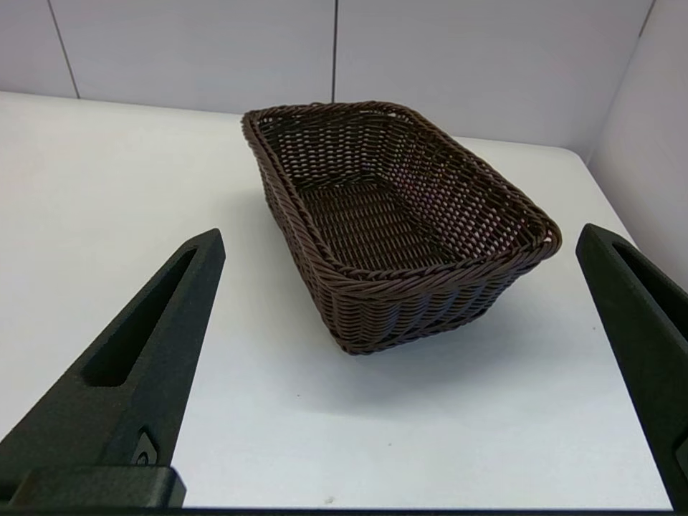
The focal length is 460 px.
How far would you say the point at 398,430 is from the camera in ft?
0.972

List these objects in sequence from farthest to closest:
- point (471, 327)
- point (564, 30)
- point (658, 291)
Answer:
point (564, 30) → point (471, 327) → point (658, 291)

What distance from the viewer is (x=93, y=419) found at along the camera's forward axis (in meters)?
0.070

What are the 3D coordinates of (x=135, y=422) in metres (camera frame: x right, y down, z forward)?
(-0.033, 0.026, 0.074)

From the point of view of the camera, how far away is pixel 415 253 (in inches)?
16.80

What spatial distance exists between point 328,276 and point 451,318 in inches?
4.38

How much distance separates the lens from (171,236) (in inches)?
17.61

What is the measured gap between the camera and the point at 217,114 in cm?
68.5

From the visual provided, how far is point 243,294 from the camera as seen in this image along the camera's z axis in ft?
1.279

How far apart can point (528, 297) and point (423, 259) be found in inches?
3.85

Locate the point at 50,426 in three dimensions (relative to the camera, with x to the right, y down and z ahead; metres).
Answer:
(-0.043, 0.025, 0.069)

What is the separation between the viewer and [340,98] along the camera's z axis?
652 mm

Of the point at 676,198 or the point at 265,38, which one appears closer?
the point at 676,198

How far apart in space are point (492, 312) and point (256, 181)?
11.99 inches

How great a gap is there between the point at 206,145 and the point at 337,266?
394 mm

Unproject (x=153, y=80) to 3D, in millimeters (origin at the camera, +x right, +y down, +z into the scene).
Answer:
(-270, -252, 663)

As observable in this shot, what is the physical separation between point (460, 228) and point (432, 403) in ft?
0.548

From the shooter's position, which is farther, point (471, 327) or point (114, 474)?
point (471, 327)

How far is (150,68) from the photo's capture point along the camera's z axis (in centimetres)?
65.3

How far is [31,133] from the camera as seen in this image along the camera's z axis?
0.607 m

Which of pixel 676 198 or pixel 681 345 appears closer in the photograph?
pixel 681 345

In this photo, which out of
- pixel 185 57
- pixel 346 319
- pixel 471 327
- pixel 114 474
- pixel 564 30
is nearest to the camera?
pixel 114 474

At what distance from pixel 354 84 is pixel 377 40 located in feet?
0.213
